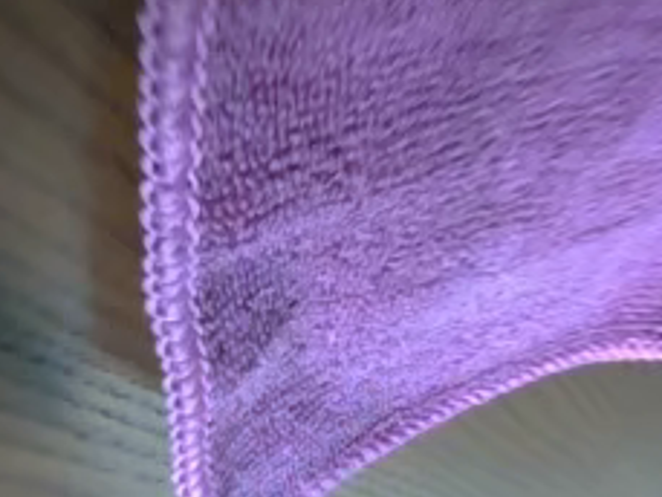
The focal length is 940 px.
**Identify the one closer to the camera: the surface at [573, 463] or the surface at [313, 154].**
the surface at [313, 154]

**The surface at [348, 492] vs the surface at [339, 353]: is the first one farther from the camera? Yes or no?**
yes

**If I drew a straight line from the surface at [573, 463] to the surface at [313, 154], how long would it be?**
approx. 20.7 cm

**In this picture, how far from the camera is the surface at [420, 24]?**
approx. 8.9 cm

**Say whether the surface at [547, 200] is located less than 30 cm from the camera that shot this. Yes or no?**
yes

